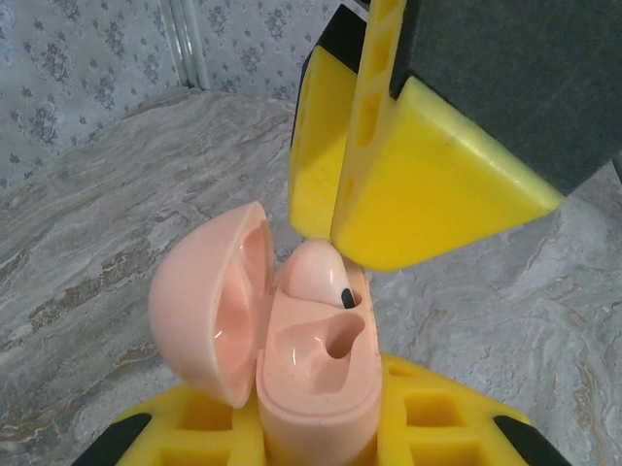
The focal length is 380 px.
Side to side, the width of the seated earbud at 316,277 is about 1.3 cm.
The seated earbud at 316,277 has a depth from the camera of 7.5 cm.
By my estimate, the pale pink charging case at 227,325 is 6.2 cm from the camera.
Going straight from the pale pink charging case at 227,325 to the lid at 212,282 covers 1.0 cm.
